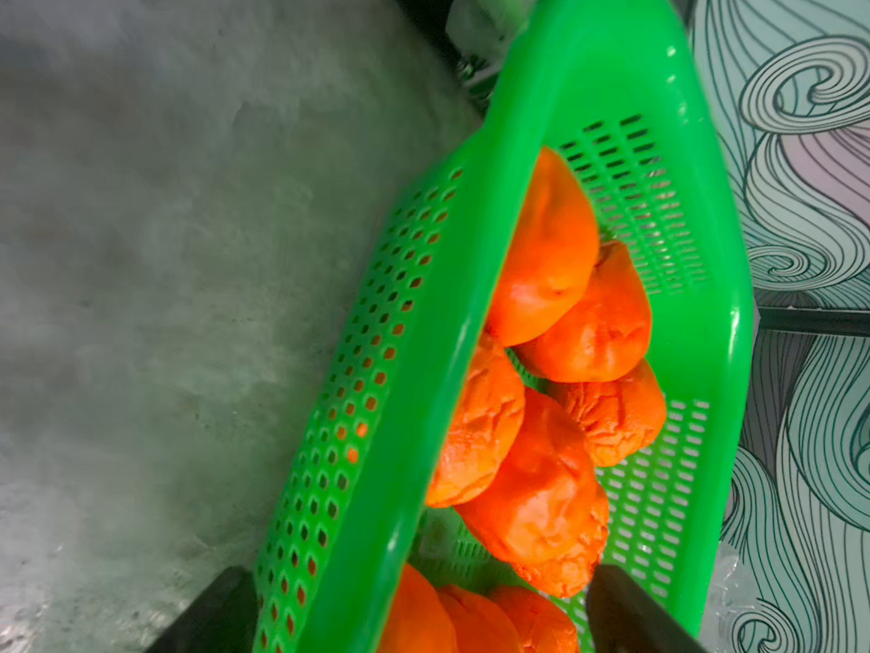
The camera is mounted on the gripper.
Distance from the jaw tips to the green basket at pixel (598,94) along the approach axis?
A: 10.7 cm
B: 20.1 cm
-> A
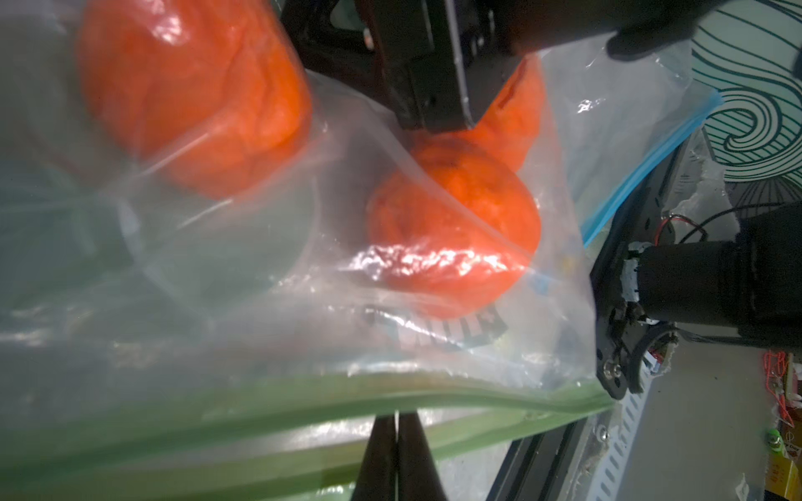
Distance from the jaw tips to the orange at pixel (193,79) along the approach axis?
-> 1.9 cm
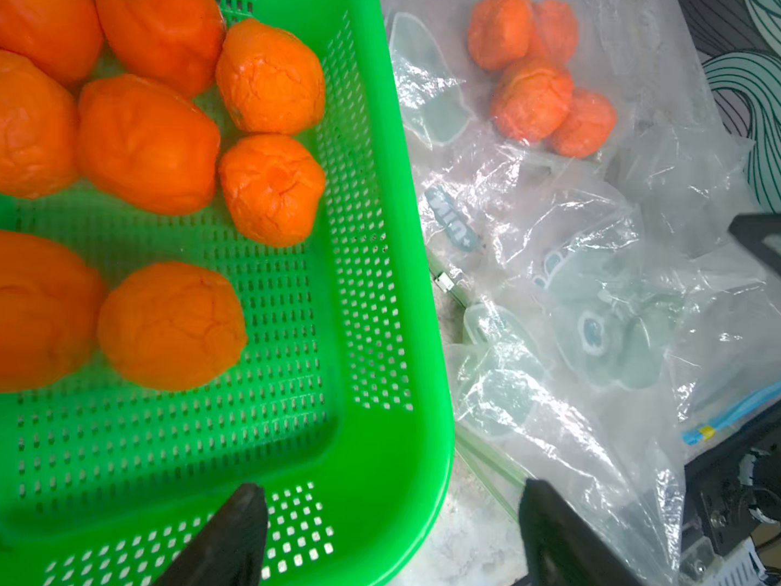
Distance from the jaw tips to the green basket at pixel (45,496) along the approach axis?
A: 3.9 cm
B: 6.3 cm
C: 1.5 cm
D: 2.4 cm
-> B
